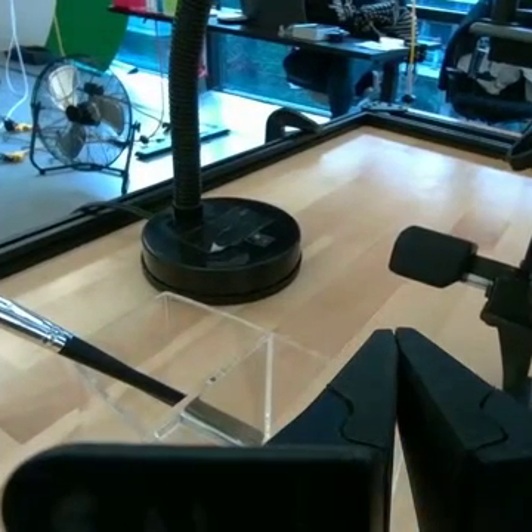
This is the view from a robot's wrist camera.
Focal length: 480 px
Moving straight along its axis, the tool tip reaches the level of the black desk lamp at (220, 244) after 24.7 cm.
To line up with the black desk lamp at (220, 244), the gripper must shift left.
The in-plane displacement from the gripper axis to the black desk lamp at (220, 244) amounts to 9.9 cm to the left and 4.9 cm down.
